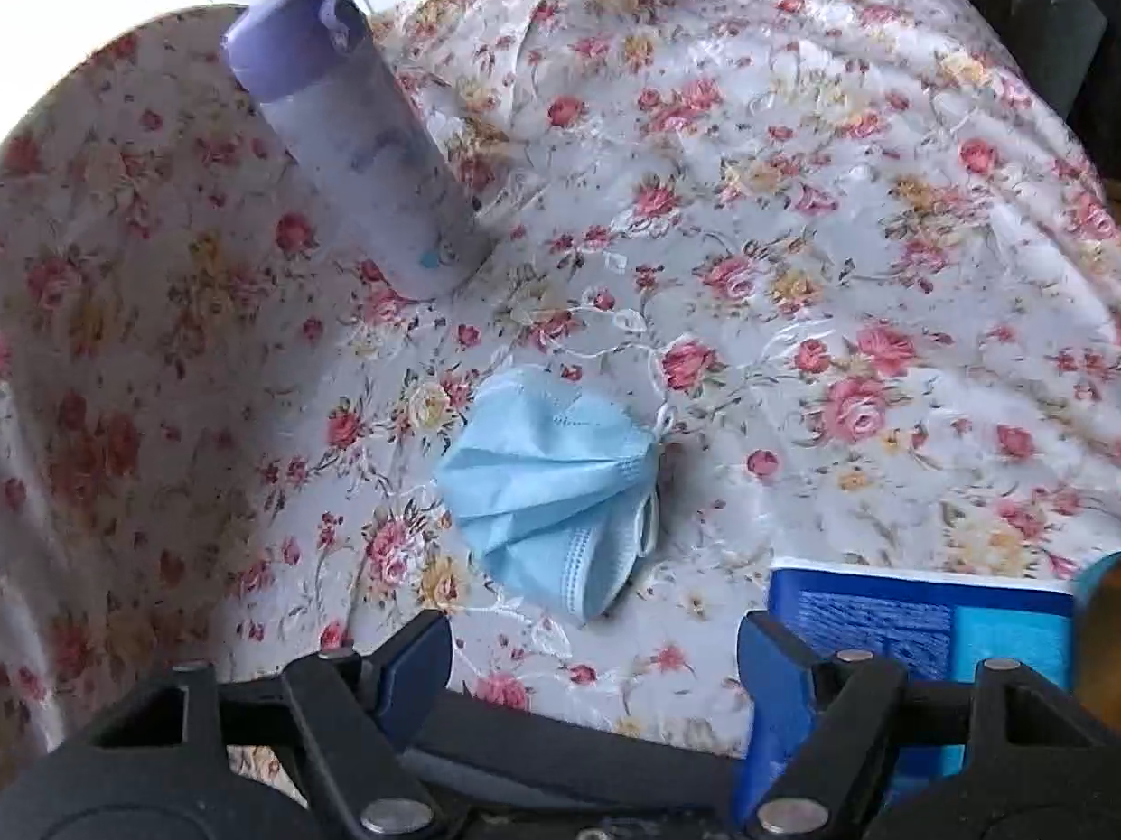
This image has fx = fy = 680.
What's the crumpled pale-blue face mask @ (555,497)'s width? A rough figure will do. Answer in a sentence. To fit around the crumpled pale-blue face mask @ (555,497), the fingers should spread 9 centimeters.
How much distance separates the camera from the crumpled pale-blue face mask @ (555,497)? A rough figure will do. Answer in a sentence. The distance between the lens and the crumpled pale-blue face mask @ (555,497) is 24 centimeters.
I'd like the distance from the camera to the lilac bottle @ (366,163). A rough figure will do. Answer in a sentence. The lilac bottle @ (366,163) appears at a camera distance of 27 centimeters.
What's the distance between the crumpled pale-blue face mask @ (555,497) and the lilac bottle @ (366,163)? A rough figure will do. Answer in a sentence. The estimated distance from the lilac bottle @ (366,163) to the crumpled pale-blue face mask @ (555,497) is 18 centimeters.
